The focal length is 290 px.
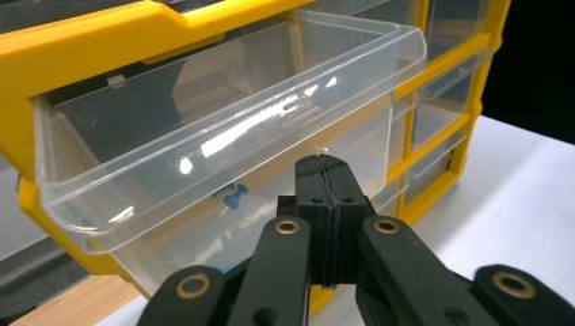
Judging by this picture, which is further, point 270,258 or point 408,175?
point 408,175

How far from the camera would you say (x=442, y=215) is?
0.386 meters

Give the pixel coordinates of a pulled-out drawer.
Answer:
(224, 136)

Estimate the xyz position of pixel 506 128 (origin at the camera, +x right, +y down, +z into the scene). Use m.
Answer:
(0.376, -0.058, 0.498)

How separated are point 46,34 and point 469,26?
321 mm

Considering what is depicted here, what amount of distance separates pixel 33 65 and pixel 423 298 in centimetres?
12.6

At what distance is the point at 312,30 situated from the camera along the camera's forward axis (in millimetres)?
141

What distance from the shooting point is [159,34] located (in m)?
0.111

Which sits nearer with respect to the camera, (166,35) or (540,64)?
(166,35)

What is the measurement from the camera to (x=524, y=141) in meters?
0.465

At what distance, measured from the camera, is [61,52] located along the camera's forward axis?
0.315ft

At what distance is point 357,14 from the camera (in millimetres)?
178

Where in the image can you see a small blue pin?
(233,197)

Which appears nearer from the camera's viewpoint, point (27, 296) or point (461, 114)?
point (461, 114)

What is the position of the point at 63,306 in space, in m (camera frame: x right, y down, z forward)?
(-0.300, 0.193, 0.390)

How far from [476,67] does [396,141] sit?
114mm

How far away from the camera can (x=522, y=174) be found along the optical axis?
41.7 centimetres

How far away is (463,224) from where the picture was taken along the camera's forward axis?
1.217ft

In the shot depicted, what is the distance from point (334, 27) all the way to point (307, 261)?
0.099m
